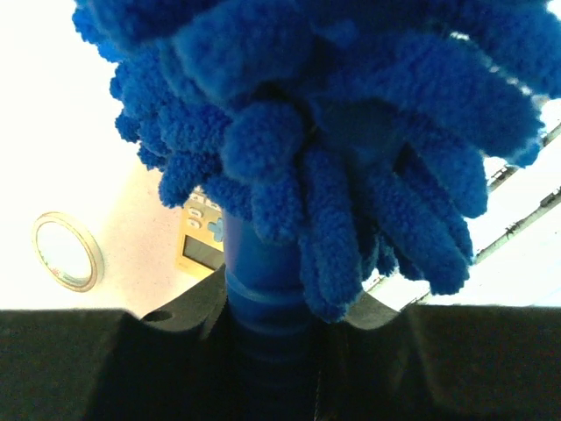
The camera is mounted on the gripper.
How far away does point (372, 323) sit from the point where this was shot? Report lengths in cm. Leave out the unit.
6.7

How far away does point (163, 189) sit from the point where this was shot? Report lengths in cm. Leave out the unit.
6.9

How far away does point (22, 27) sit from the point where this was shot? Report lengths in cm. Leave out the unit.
29.0

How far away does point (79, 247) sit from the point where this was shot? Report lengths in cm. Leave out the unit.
36.4

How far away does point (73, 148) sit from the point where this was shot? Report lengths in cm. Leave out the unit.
31.9

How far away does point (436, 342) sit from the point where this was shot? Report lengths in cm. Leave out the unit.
3.5

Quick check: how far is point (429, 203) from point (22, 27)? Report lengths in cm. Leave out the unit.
36.8

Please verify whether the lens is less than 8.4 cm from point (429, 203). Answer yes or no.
yes

